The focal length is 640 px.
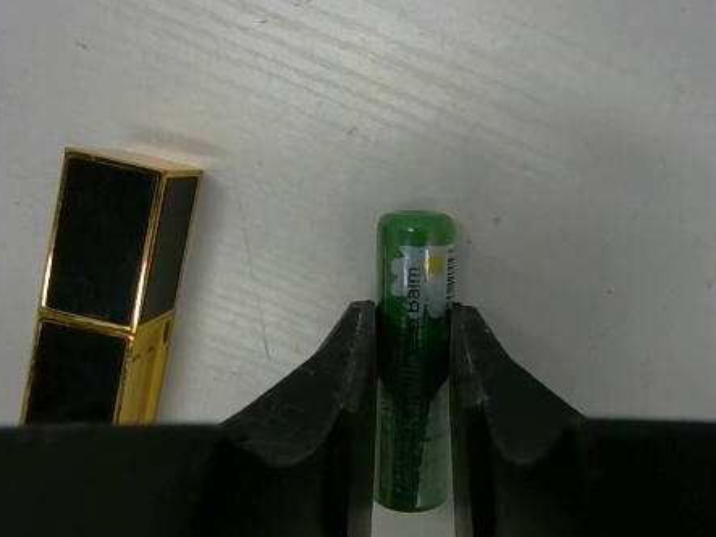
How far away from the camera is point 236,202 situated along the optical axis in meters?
0.157

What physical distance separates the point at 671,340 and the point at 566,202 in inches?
1.69

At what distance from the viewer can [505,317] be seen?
0.155 m

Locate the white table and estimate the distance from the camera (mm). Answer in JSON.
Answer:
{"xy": [582, 136], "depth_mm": 146}

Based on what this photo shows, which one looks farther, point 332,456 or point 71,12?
point 71,12

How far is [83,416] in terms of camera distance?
0.149m

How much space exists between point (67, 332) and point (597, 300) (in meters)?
0.122

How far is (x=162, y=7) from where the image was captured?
15.2 cm

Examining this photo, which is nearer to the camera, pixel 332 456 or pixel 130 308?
pixel 332 456

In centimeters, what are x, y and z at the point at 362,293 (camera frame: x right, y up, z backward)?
(0.1, -0.6, -15.7)

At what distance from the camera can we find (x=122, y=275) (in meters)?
0.142

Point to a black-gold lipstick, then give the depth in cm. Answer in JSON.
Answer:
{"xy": [105, 290], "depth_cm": 14.3}

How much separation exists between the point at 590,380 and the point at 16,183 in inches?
5.89

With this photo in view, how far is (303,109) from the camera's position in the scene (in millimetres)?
152

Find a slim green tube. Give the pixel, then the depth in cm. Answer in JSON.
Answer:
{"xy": [416, 262], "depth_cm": 13.9}

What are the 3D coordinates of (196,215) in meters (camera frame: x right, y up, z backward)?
(-0.039, 0.013, -0.159)

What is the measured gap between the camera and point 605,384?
0.507 ft

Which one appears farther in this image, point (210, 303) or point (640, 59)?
point (210, 303)

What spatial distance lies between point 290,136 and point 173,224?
0.110ft

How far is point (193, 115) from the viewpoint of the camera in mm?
155
